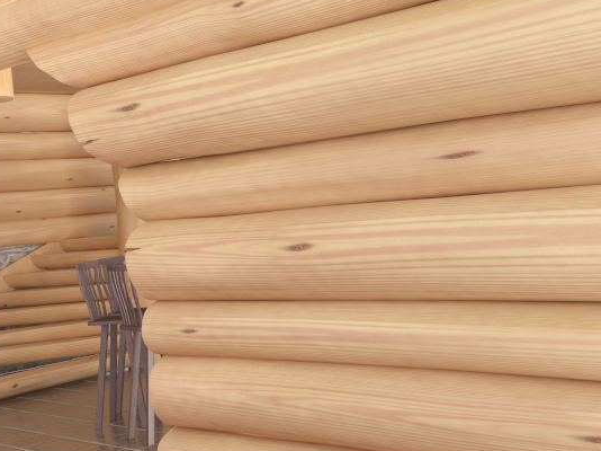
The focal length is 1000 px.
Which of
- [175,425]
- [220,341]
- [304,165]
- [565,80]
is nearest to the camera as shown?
[565,80]

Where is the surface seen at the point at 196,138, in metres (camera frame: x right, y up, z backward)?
(-0.54, 0.45, -5.19)

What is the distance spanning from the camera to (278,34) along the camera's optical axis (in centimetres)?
488

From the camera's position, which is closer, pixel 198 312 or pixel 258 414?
pixel 258 414

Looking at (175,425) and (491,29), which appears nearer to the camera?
(491,29)

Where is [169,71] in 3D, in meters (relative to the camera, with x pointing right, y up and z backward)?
(-0.71, 0.83, -5.34)

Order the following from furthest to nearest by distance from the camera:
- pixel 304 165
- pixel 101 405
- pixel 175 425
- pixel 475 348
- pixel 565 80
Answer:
1. pixel 101 405
2. pixel 175 425
3. pixel 304 165
4. pixel 475 348
5. pixel 565 80

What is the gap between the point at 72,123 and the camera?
19.0 feet

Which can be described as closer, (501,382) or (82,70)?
(501,382)

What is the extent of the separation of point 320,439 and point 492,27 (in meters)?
2.10

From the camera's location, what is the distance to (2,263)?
1134 centimetres

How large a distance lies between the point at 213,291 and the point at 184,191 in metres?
0.58

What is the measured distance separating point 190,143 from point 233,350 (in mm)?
1102

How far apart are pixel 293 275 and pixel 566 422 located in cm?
149

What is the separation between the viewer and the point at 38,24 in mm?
6103

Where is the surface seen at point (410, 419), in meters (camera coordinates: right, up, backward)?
(0.47, -0.83, -4.31)

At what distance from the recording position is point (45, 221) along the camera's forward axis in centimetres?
1165

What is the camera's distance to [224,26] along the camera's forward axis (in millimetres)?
5027

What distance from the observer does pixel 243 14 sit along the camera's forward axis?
16.1 feet

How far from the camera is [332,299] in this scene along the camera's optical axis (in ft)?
15.6

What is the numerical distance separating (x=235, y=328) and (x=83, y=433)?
10.7ft

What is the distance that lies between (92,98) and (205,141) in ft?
3.07

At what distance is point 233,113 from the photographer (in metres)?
4.89
